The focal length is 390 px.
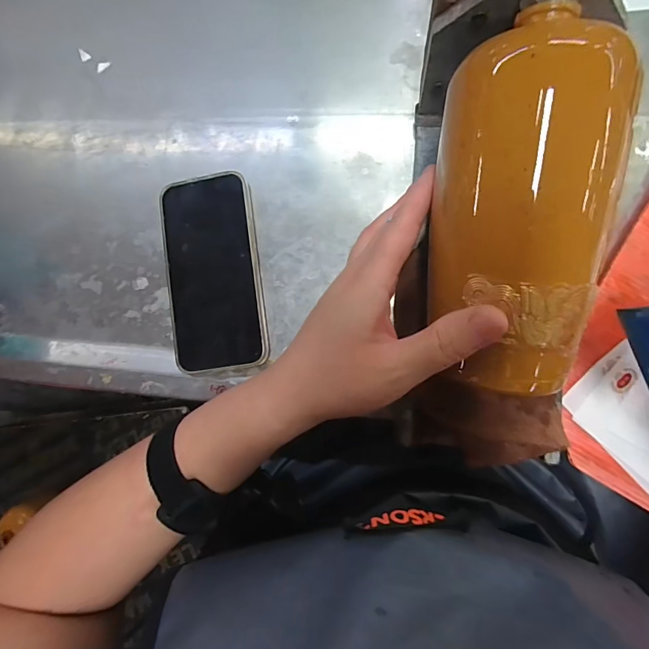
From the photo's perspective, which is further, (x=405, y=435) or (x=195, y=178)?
(x=195, y=178)

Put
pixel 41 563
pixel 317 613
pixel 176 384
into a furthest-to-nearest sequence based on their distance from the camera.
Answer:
1. pixel 176 384
2. pixel 41 563
3. pixel 317 613

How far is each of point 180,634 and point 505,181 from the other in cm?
24.8

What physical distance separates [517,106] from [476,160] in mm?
27

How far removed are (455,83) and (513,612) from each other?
0.800 ft

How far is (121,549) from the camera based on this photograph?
226 millimetres

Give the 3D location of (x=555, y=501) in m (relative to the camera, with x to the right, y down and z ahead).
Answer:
(0.199, 0.152, 0.334)

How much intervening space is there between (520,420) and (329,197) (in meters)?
0.21

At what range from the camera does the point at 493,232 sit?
0.19m

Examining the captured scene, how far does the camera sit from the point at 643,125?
11.37 inches

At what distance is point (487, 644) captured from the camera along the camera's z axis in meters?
0.16

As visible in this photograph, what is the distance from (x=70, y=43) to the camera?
35.9 cm

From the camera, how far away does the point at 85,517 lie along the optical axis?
0.23 meters

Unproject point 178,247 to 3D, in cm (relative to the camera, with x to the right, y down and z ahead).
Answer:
(-12.0, -6.3, 31.9)

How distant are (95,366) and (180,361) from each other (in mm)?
83

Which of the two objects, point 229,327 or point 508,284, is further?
point 229,327

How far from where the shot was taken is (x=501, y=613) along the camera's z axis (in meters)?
0.17

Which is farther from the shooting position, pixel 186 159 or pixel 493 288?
pixel 186 159

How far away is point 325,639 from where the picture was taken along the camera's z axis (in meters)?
0.15

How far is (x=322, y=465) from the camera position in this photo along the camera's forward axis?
359mm

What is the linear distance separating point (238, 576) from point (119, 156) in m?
0.34

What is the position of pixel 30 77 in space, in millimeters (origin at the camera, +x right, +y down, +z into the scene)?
(-279, -234, 369)

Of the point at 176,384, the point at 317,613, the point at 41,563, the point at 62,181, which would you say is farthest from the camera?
the point at 62,181
